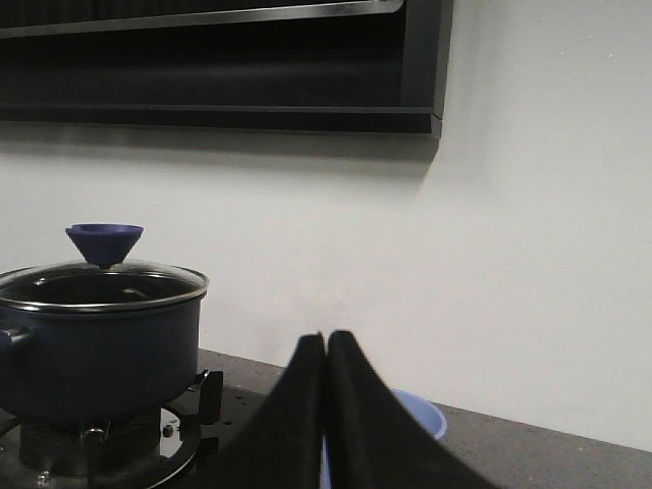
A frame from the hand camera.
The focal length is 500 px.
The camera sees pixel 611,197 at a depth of 50.9 cm.
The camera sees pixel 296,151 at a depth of 63.8 cm.
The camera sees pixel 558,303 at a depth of 53.4 cm.
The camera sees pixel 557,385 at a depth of 54.1 cm.
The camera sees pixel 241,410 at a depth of 52.3 cm.
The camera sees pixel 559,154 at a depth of 52.4 cm.
